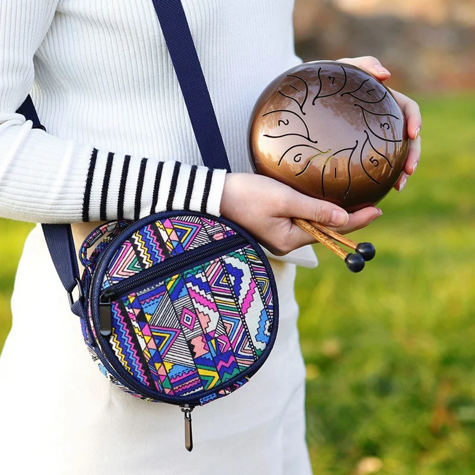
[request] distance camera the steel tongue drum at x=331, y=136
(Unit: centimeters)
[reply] 100.1 centimeters.
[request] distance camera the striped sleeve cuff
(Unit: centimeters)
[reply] 99.0 centimeters.
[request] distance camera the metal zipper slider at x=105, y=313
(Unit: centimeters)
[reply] 95.5 centimeters.
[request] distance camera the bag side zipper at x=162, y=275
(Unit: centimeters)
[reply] 97.1 centimeters.
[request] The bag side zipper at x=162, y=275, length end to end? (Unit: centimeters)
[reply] 14.6 centimeters.
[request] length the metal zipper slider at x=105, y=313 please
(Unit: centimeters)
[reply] 4.2 centimeters.
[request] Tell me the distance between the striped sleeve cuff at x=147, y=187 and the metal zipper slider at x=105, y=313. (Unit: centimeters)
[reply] 12.6 centimeters.
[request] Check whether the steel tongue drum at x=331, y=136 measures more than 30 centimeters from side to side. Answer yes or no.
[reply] No.
